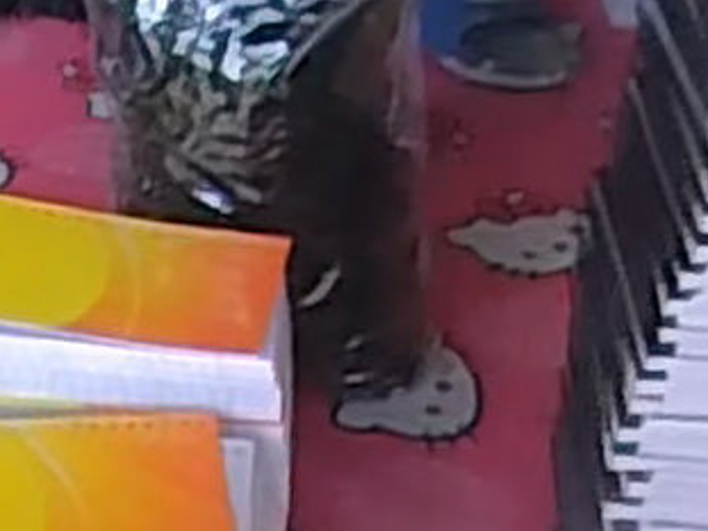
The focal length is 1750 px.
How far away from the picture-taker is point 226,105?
0.668 metres

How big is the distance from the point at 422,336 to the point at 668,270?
241mm

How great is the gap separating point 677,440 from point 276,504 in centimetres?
14.2

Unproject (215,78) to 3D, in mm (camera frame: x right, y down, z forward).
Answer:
(-53, -71, 664)

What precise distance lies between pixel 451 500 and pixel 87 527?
0.741 feet

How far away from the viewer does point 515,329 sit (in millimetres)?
860

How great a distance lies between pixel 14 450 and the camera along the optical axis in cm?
58.9

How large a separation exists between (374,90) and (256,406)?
16.4 centimetres

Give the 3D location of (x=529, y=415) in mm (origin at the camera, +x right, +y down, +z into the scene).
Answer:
(78, 68, 796)

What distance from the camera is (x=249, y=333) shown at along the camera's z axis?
0.625 metres

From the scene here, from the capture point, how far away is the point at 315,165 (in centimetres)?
71.1

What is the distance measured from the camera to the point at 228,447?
599 mm

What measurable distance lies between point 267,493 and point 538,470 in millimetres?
186

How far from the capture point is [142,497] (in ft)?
1.880

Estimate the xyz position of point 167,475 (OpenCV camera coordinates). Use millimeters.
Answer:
(-63, 70, 585)

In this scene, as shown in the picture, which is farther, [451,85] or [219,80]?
[451,85]

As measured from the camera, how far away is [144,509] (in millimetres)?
568

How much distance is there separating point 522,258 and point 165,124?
286 mm

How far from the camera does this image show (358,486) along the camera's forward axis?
0.740m
